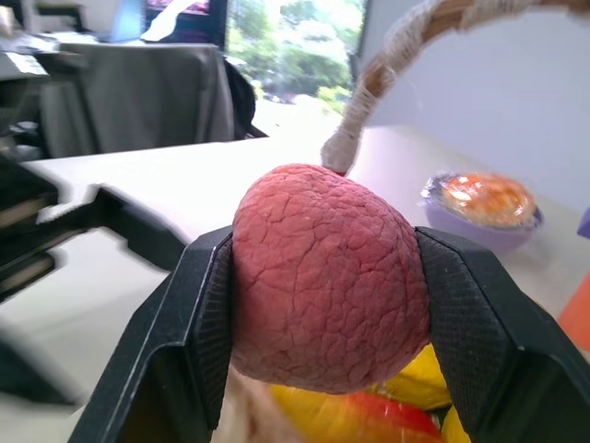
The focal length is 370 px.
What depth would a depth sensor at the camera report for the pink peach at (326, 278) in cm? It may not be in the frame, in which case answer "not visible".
approx. 7.7 centimetres
